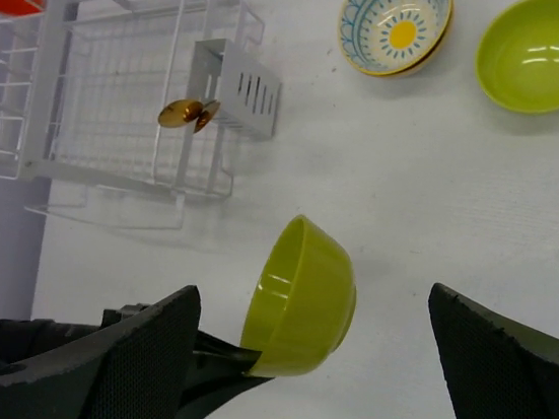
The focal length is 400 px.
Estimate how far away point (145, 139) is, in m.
0.650
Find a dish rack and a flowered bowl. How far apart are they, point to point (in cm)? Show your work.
Dish rack: at (83, 72), depth ≈ 73.7 cm
Flowered bowl: at (393, 25), depth ≈ 45.5 cm
Offset in the image plane ≈ 52.8 cm
Depth offset = 73.7 − 45.5 = 28.2 cm
Straight-line distance = √(offset in the image plane² + depth offset²) = √(52.8² + 28.2²) = 59.9 cm
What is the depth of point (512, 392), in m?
0.084
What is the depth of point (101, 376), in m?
0.081
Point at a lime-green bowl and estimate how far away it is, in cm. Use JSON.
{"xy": [546, 51], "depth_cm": 38.2}
